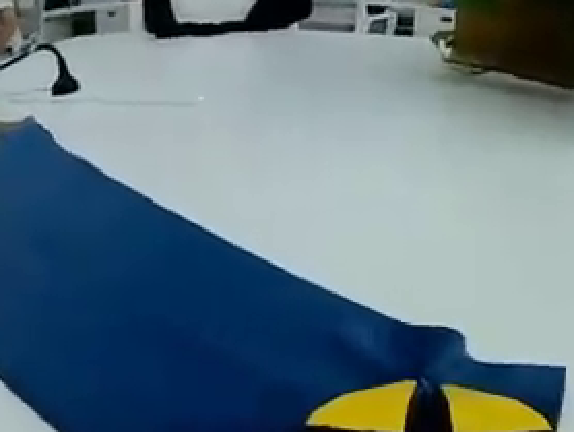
Estimate how far the spot at pixel column 164, row 3 lies from the spot at pixel column 201, row 203 in the physical scene.
0.995 meters
Find out if the spot at pixel column 162, row 89 is farther than 0.3 meters from the camera
Write 1 for yes and 0 for no.
1
How far back from the spot at pixel column 201, row 203 is the spot at pixel column 562, row 114 along the optical axis?
0.143 meters
Is the spot at pixel column 108, row 114 further back in the scene than the spot at pixel column 471, row 170? Write 1 for yes and 0 for no.
1
